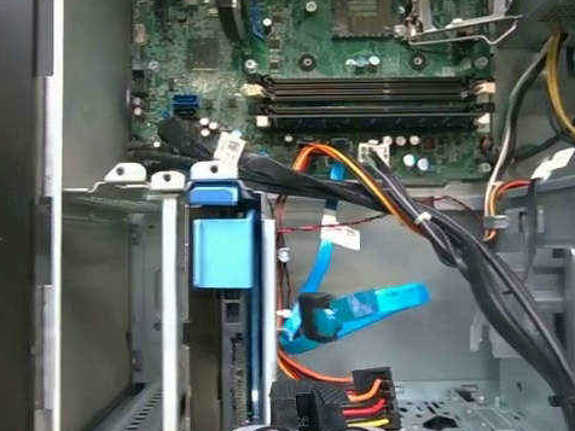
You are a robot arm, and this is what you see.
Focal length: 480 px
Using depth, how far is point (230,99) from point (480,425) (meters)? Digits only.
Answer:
0.254
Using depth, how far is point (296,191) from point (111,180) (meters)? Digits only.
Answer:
0.113
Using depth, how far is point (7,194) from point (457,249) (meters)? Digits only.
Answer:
0.216
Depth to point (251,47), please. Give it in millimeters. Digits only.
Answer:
328
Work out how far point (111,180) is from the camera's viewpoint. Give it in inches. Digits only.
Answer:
7.1
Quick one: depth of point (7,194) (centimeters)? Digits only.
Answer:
16.4
